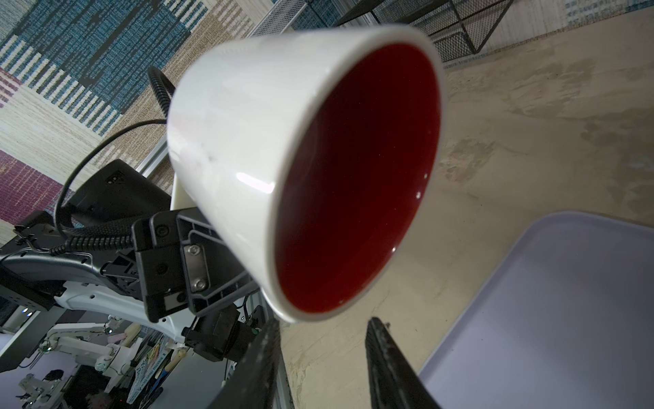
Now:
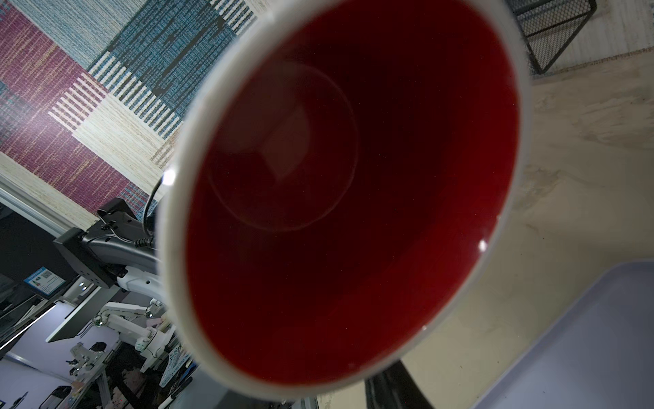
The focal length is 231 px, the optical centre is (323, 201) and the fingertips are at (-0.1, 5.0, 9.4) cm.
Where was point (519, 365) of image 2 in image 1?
[462, 320]
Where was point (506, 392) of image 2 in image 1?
[452, 346]
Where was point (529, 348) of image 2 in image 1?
[469, 304]
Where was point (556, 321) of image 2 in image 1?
[490, 277]
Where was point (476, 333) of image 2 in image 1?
[427, 298]
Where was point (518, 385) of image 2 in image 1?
[462, 337]
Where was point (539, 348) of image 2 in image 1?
[477, 302]
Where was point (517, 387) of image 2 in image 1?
[461, 340]
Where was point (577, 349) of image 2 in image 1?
[507, 299]
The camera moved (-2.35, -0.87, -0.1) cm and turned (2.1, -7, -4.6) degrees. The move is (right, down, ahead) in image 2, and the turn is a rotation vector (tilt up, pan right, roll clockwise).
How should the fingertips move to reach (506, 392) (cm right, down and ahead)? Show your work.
In image 1: (452, 346)
Lens distortion: small
With the camera's turn undone = (452, 346) rotated by (-2.1, 7, 4.6) degrees = (482, 383)
Disparity in x = 482 − 506 = -24 px
Pixels from centre = 482 − 323 = 159 px
Depth = (focal length × move right − pixels from centre × move ahead) ÷ disparity = (231 × (-2.35) − 159 × (-0.1)) ÷ (-24) = (-542.85 − (-15.9)) ÷ (-24) = -526.95 ÷ (-24) = 22.0 cm
Right of the camera ≈ 17.6 cm
Down from the camera ≈ 17.2 cm
From the fingertips = (right, down, depth) − fingertips = (17.6, 17.2, 22.0) − (-0.1, 5.0, 9.4) = (17.7, 12.2, 12.6) cm
Would closing now pinch that exact spot? no
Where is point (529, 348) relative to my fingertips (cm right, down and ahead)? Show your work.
In image 1: (469, 304)
Lens distortion: small
With the camera's turn undone = (469, 304) rotated by (-2.1, 7, 4.6) degrees = (505, 338)
Disparity in x = 505 − 529 = -24 px
Pixels from centre = 505 − 323 = 182 px
Depth = (focal length × move right − pixels from centre × move ahead) ÷ disparity = (231 × (-2.35) − 182 × (-0.1)) ÷ (-24) = (-542.85 − (-18.2)) ÷ (-24) = -524.65 ÷ (-24) = 21.9 cm
Right of the camera ≈ 19.7 cm
Down from the camera ≈ 13.2 cm
From the fingertips = (right, down, depth) − fingertips = (19.7, 13.2, 21.9) − (-0.1, 5.0, 9.4) = (19.8, 8.2, 12.5) cm
Would closing now pinch that exact spot? no
